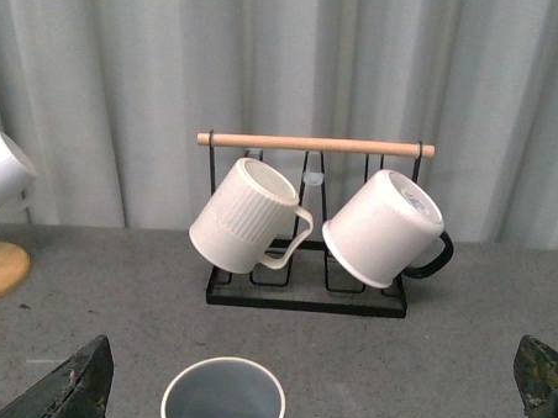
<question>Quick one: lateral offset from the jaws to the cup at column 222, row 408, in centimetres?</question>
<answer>4 cm to the left</answer>
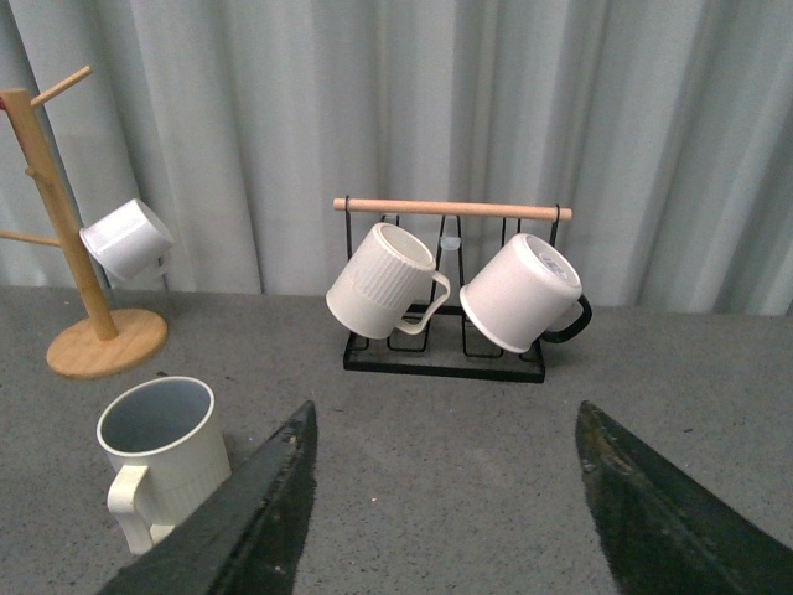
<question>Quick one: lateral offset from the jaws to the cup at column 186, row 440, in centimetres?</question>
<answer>15 cm to the left</answer>
